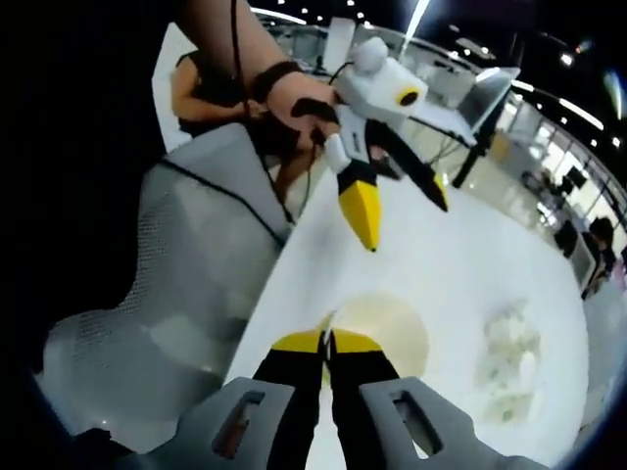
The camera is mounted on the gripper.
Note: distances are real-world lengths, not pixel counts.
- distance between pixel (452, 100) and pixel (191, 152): 597 centimetres
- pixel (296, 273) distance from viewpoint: 26 centimetres
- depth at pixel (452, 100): 368 centimetres
